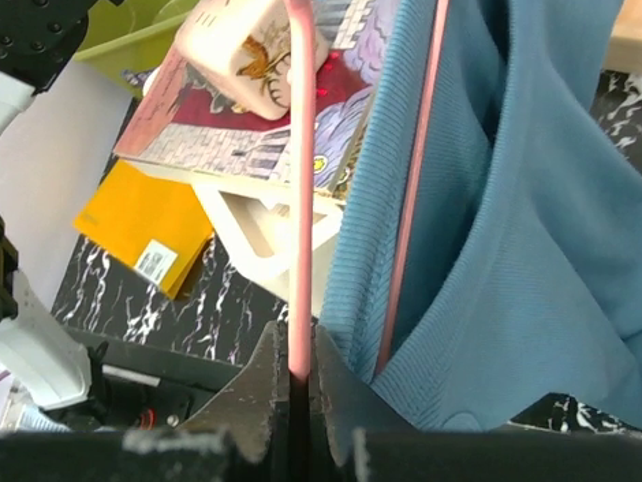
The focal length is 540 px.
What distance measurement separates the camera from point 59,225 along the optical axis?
3.053ft

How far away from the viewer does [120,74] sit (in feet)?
2.914

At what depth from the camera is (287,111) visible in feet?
1.054

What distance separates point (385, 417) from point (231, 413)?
0.079 ft

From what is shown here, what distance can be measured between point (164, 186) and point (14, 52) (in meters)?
0.629

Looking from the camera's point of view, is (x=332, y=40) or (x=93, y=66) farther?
(x=93, y=66)

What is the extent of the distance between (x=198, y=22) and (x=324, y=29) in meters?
0.077

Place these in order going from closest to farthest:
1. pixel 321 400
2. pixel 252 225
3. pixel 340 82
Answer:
pixel 321 400 < pixel 340 82 < pixel 252 225

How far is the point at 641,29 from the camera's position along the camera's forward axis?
1.854ft

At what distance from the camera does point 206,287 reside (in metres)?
0.741

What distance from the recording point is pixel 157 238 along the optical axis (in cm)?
81.9

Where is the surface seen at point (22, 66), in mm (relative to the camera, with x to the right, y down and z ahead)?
(-147, -86, 261)

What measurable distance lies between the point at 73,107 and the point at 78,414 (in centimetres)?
58.5

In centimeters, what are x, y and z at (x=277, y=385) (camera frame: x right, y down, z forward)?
(-0.8, 2.6, 9.6)

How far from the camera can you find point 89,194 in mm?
979

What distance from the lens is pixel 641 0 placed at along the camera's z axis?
579 mm

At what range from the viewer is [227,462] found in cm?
3.7

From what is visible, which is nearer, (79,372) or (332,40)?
(332,40)

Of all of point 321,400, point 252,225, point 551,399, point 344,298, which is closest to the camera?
point 321,400

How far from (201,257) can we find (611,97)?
544 millimetres

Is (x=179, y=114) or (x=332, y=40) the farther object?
(x=179, y=114)

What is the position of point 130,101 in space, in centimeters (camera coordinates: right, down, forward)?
(-37.4, -27.3, 104.8)

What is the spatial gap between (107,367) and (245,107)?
1.970 feet
